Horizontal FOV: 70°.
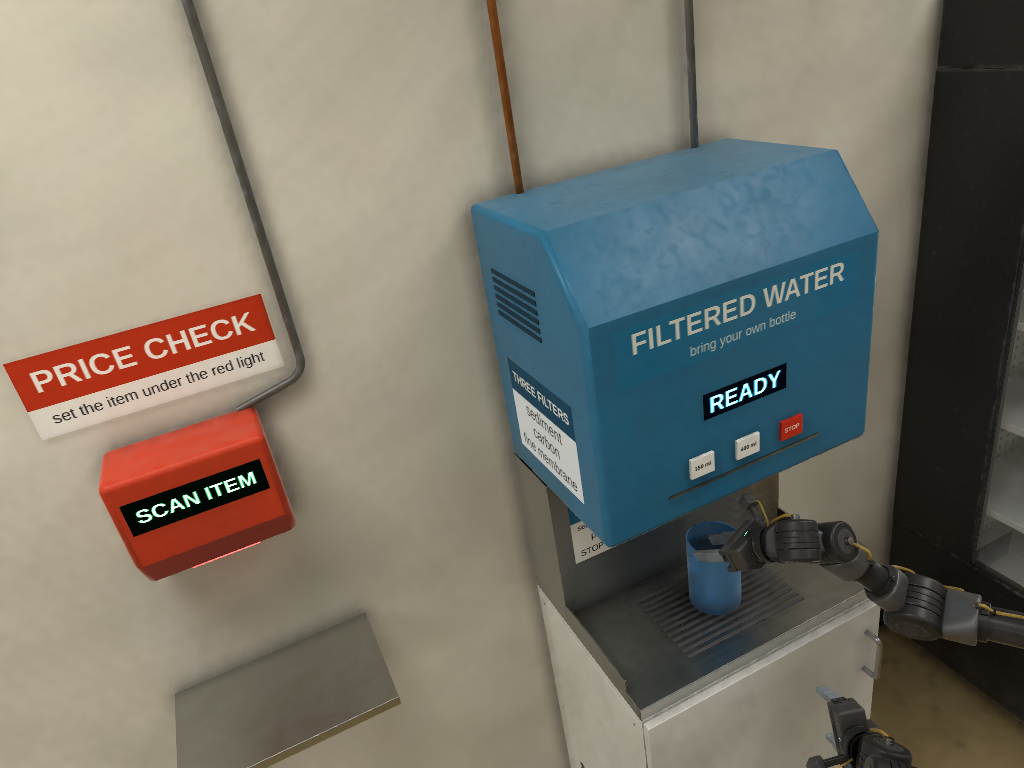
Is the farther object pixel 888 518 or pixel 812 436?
pixel 888 518

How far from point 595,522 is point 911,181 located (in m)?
1.26

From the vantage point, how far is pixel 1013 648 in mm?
2039

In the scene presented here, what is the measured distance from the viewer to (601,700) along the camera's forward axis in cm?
158.9

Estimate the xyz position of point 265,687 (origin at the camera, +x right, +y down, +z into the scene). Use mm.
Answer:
(-487, 600, 1445)

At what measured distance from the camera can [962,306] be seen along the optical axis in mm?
1847

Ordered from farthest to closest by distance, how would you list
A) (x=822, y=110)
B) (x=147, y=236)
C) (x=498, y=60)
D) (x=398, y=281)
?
(x=822, y=110) → (x=398, y=281) → (x=498, y=60) → (x=147, y=236)

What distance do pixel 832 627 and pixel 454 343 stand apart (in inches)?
38.71

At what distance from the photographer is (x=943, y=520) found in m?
2.12

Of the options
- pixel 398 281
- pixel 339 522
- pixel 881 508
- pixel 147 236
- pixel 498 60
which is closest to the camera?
pixel 147 236

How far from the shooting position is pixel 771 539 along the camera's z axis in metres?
1.33

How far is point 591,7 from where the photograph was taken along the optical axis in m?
1.33

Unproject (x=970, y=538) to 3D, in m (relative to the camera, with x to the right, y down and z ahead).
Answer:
(1.288, 0.434, 2.053)

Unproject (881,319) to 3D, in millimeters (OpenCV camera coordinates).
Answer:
(990, -173, 1958)

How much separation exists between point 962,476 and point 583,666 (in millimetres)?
1205

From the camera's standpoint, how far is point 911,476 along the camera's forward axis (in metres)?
2.18

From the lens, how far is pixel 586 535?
5.119ft

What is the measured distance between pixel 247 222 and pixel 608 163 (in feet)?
2.29

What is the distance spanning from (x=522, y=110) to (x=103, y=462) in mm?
950

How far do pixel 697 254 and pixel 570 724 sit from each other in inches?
52.76

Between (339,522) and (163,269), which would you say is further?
(339,522)

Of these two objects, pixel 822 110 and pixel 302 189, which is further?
pixel 822 110

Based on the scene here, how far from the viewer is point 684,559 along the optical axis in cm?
172.0
